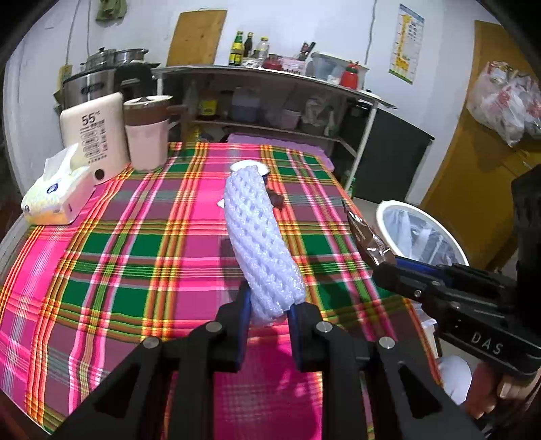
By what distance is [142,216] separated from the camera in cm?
24.5

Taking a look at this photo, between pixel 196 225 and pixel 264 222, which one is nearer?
pixel 264 222

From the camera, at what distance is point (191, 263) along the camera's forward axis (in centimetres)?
20.7

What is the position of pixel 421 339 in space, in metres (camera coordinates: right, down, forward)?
(0.178, 0.123, 0.166)

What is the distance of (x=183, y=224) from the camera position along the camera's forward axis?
0.812ft

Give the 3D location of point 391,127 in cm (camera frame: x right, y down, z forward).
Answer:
(81.5, -68.9, 105.9)

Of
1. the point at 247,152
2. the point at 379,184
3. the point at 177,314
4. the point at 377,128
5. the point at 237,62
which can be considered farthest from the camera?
the point at 379,184

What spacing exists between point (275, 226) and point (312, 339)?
71 mm

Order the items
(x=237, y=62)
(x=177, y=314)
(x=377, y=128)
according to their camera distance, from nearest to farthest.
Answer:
1. (x=177, y=314)
2. (x=237, y=62)
3. (x=377, y=128)

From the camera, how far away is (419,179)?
127.6 cm

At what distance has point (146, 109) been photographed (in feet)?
0.829

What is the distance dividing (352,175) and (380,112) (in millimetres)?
528

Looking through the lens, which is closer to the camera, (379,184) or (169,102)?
(169,102)

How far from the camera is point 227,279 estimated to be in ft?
0.662

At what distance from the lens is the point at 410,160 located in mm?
1173

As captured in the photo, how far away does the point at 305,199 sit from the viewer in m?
0.332

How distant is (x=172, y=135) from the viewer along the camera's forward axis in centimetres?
101.7

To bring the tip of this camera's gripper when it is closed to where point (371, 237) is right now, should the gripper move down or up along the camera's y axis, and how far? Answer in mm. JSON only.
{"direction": "up", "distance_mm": 31}

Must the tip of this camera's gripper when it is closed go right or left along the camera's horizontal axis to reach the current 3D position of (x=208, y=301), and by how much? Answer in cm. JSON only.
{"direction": "left", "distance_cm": 5.4}

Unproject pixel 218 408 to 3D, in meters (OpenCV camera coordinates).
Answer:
(-0.036, 0.130, 0.110)

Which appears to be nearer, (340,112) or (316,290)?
(316,290)

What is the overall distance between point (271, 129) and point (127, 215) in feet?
3.346

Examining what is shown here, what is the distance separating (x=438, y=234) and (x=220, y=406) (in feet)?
1.668

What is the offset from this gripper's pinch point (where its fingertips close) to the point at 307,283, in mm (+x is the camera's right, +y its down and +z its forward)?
(42, 19, 82)

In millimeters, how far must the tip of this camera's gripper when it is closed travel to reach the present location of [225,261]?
98

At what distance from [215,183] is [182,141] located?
0.122 metres

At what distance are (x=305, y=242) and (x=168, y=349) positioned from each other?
21.3cm
